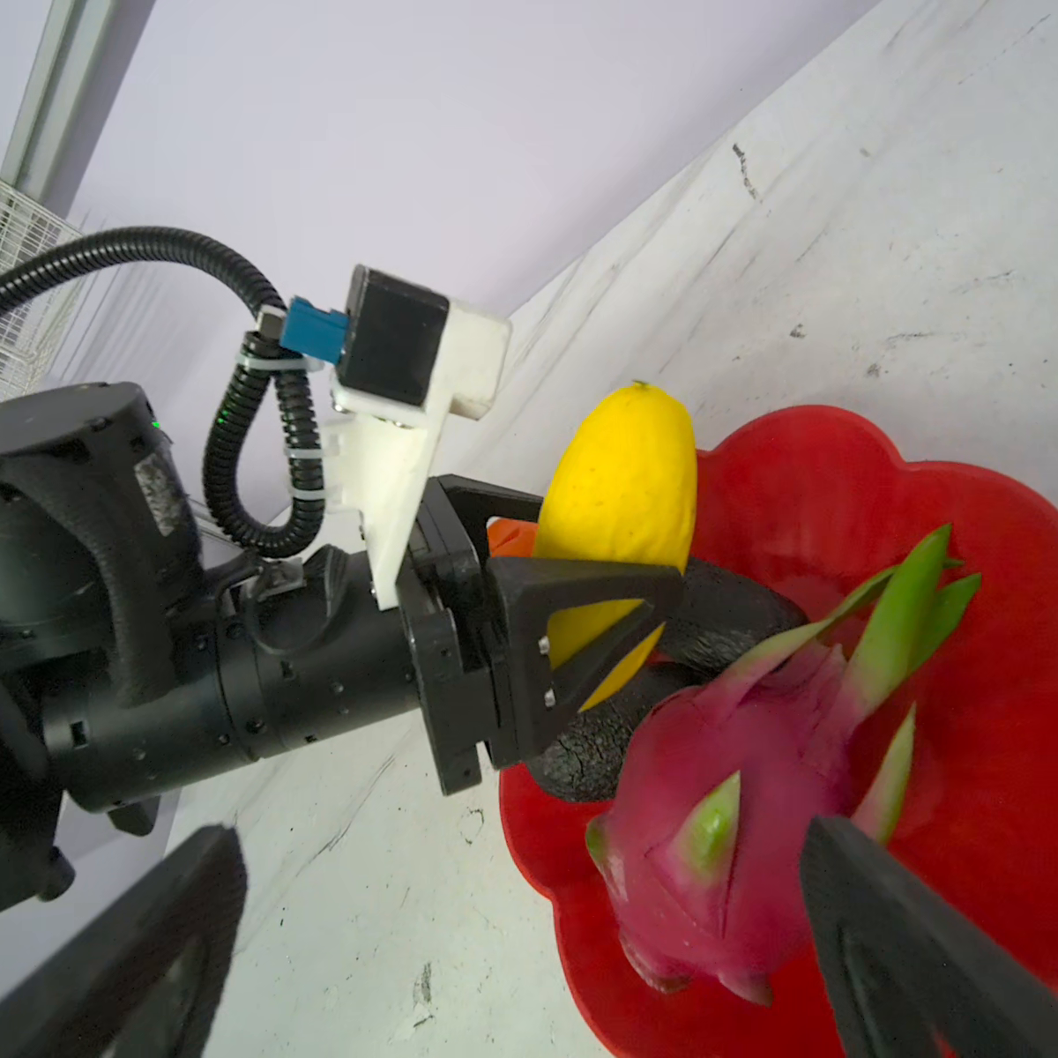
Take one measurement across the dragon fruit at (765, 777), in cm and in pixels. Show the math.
Physical size ≈ 19.3 cm
Opposite edges: (632, 963), (948, 526)
Apparent size = √((948 - 632)² + (963 - 526)²) = 539 px
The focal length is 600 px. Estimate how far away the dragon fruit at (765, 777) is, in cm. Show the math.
Depth = focal length · physical size / apparent size = 600 · 19.3 / 539 = 21.5 cm
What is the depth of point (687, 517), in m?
0.212
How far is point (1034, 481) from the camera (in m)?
0.241
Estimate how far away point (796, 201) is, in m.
0.394
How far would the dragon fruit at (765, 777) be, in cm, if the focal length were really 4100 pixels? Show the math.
Depth = focal length · physical size / apparent size = 4100 · 19.3 / 539 = 146.8 cm
